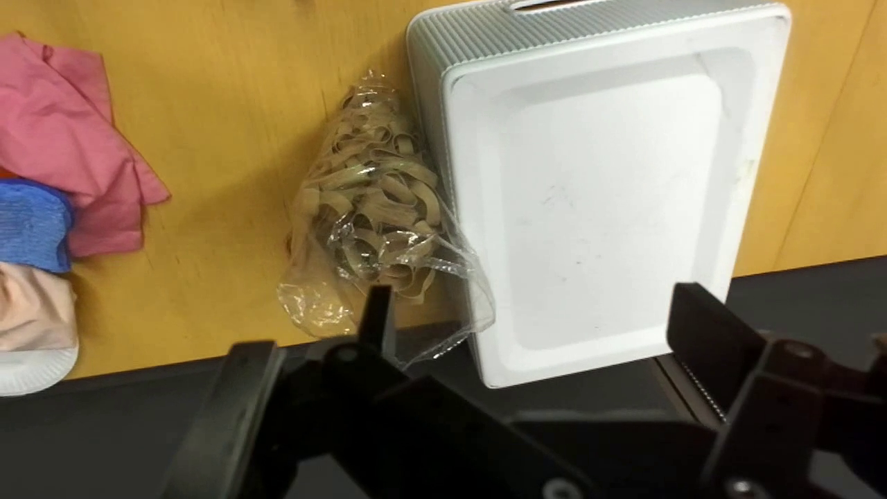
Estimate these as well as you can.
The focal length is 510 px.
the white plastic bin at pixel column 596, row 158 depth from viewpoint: 425 millimeters
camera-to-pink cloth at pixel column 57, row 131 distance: 471 millimeters
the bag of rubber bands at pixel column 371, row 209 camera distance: 395 millimeters
